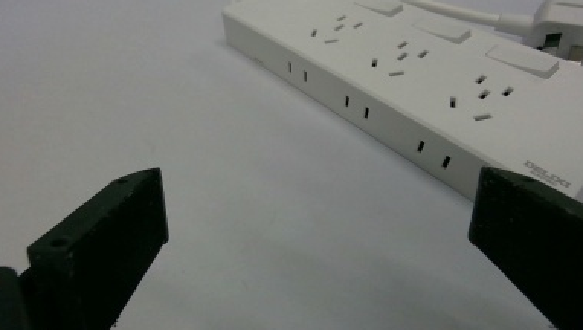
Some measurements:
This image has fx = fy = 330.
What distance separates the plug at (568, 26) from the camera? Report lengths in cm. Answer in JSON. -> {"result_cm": 17.6}
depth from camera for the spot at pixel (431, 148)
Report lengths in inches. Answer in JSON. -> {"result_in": 5.8}
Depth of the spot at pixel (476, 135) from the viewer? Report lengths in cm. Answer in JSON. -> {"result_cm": 13.6}
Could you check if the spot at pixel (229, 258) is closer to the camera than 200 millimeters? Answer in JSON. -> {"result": true}
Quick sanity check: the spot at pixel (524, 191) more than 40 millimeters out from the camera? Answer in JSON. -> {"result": true}
